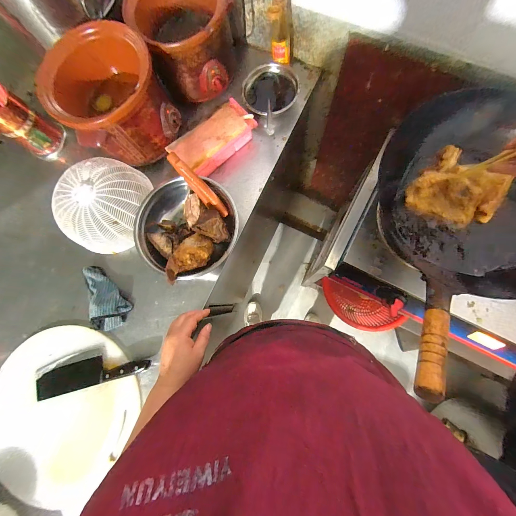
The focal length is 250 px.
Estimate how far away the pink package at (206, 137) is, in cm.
64.4
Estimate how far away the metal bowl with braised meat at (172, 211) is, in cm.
59.9
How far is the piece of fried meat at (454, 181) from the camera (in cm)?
48.2
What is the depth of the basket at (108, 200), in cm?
62.4
